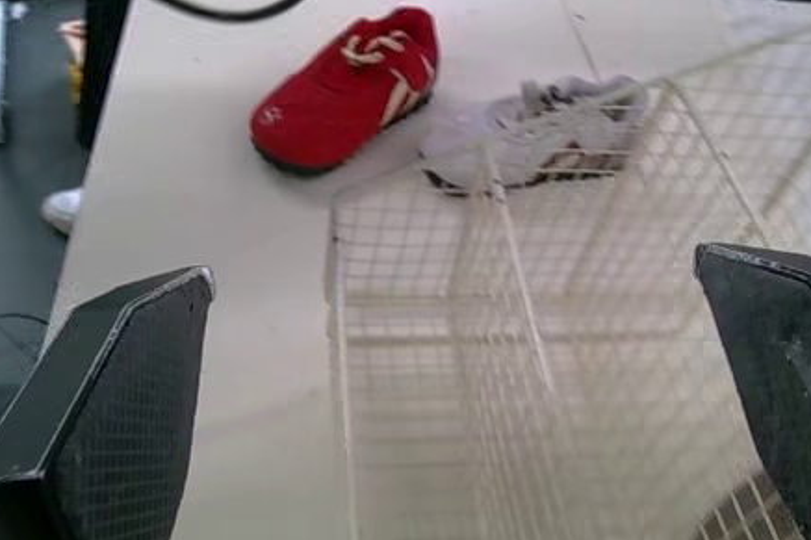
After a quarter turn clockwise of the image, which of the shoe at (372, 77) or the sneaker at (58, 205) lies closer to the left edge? The sneaker.
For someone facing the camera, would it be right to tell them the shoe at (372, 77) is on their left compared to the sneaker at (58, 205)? Yes.
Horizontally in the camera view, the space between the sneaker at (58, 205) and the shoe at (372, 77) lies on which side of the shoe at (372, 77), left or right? Left.
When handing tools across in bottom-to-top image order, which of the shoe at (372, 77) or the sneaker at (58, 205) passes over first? The sneaker.
